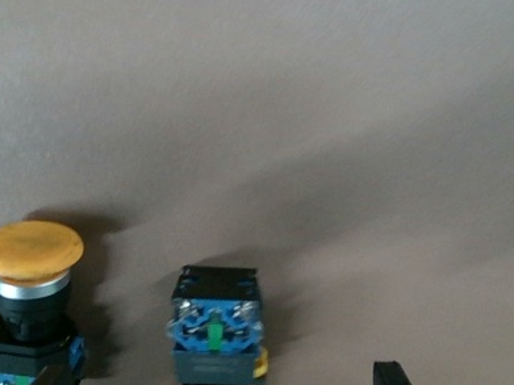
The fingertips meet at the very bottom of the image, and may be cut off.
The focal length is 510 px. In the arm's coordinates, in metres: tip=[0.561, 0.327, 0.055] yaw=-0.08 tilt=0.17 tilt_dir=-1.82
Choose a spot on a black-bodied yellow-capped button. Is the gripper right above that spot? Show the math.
Black-bodied yellow-capped button: pixel (214, 375)
Spot straight below the gripper: (231, 318)
Error right in the image ≈ -0.007 m
Error up in the image ≈ -0.025 m
Image right, in the arm's axes = (cos(yaw), sin(yaw)) = (cos(-0.08), sin(-0.08)) = (0.997, -0.080)
Image up, in the arm's axes = (-sin(yaw), cos(yaw)) = (0.080, 0.997)
Move = error right · image right + error up · image up = -0.007 · (0.997, -0.080) + (-0.025) · (0.080, 0.997) = (-0.009, -0.024) m
Target = tip + move = (0.561, 0.327) + (-0.009, -0.024) = (0.552, 0.303) m
Length of the move = √((-0.009)² + (-0.024)²) = 0.026 m
Lined up (within 0.02 m)? 0.026 ≥ 0.02, so no
